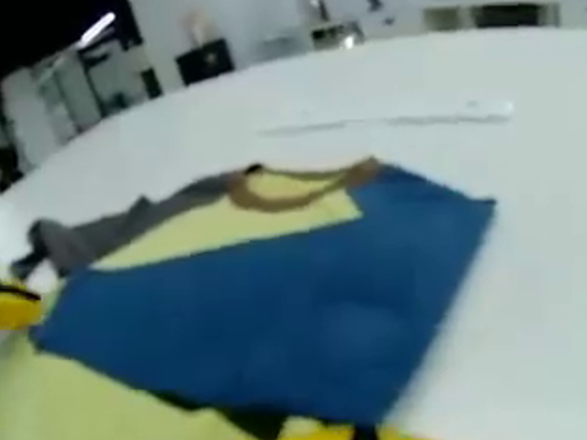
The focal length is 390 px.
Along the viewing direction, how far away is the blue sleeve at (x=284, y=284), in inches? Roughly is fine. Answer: 8 inches
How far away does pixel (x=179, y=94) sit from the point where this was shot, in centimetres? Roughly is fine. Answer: 130 centimetres
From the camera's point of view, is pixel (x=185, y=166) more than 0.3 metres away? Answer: yep
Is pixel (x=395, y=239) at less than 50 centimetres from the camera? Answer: yep
